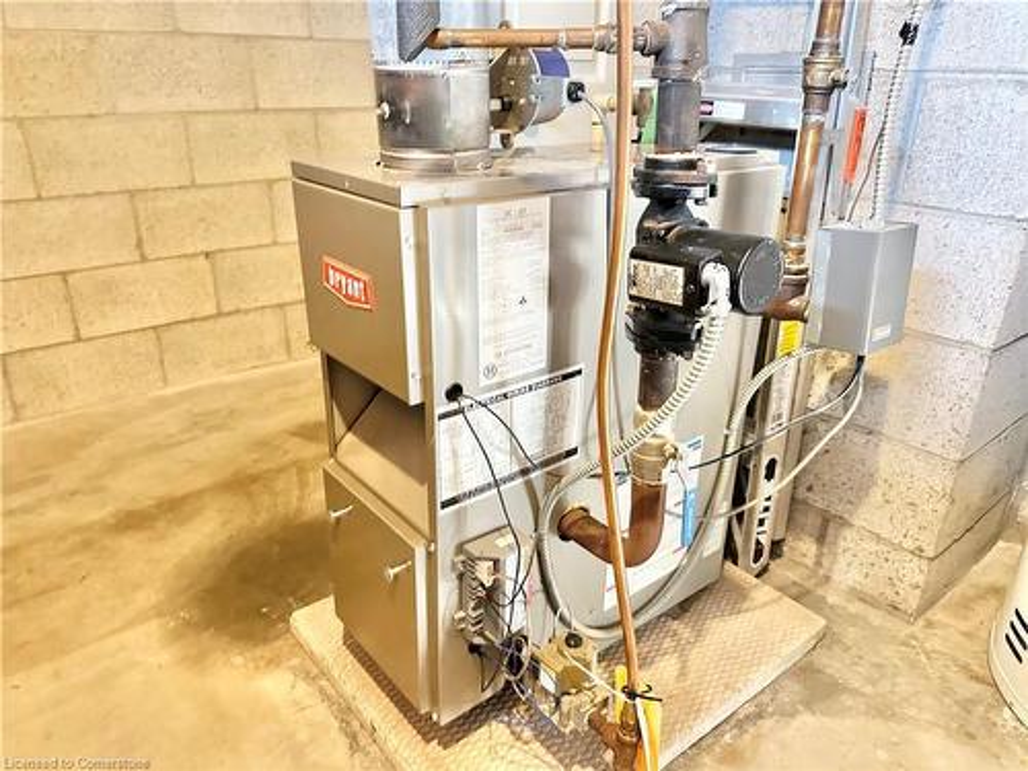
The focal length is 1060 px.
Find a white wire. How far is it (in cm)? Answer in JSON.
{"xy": [804, 459], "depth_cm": 162.1}
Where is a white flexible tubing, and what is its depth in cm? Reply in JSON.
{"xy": [698, 535], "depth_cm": 165.3}
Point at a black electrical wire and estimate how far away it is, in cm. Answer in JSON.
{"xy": [517, 556], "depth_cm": 135.6}
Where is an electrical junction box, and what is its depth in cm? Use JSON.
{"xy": [860, 286], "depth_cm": 145.3}
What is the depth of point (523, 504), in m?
1.400
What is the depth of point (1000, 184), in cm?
150.4
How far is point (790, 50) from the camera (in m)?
1.722
